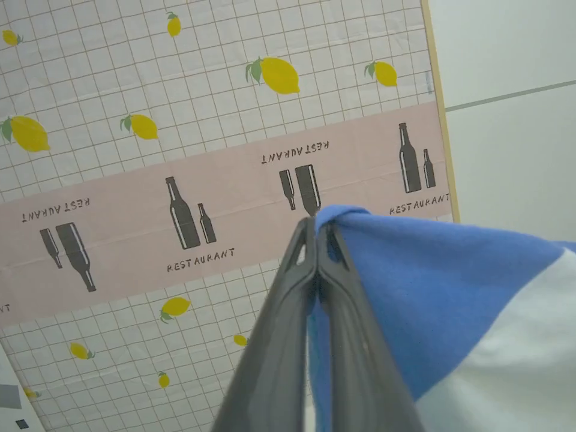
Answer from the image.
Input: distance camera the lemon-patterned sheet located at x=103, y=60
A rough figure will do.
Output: 0.64 meters.
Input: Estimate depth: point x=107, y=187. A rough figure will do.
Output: 0.70 meters.
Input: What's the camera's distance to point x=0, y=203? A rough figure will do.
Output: 0.69 meters.
